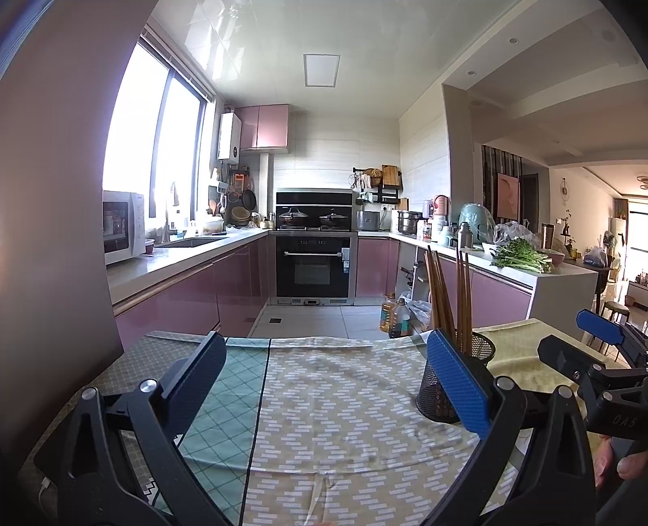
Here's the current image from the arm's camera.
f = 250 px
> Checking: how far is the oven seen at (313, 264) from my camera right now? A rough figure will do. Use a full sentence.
The depth of the oven seen at (313, 264) is 252 cm.
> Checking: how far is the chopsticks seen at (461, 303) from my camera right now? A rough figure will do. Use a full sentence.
The depth of the chopsticks seen at (461, 303) is 30 cm.
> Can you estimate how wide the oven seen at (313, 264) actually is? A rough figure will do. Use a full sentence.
The breadth of the oven seen at (313, 264) is about 83 cm.
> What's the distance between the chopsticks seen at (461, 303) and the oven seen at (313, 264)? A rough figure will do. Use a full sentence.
distance from the chopsticks seen at (461, 303) to the oven seen at (313, 264) is roughly 224 cm
